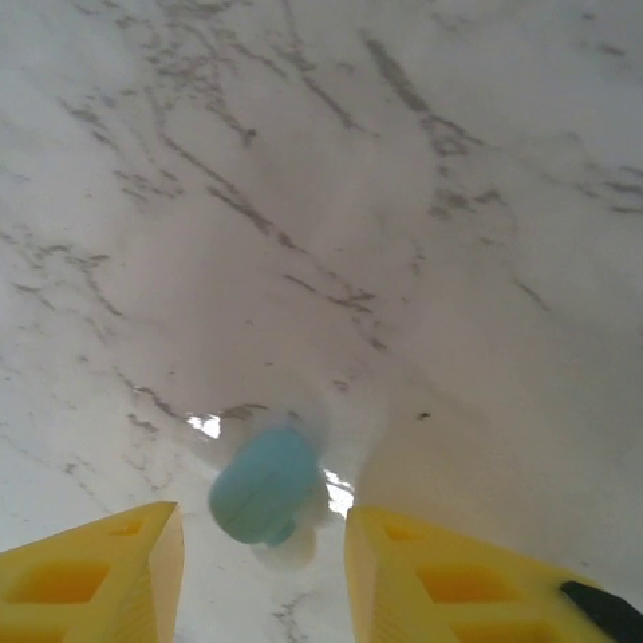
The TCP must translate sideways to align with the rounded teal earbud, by 2 mm to the left.
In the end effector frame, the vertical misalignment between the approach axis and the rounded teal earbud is 6 mm up.
